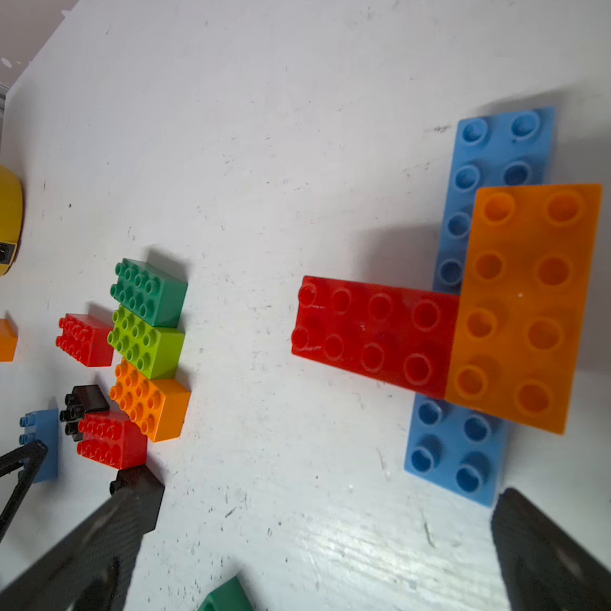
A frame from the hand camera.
Please find the distance between the orange plate located at (523, 304) and the gripper's fingertips. Give it in cm. Answer: Looks like 7.7 cm.
Along the approach direction, how far must the gripper still advance to reach the red plate located at (368, 337), in cm? Answer: The red plate located at (368, 337) is 5.1 cm ahead.
Gripper-frame vertical error to the red plate located at (368, 337), in cm? Answer: 1.8 cm up relative to the gripper axis.
Give me the side offset to the red plate located at (368, 337), measured from the fingertips. Give it in cm. Answer: About 1.8 cm to the right, I think.
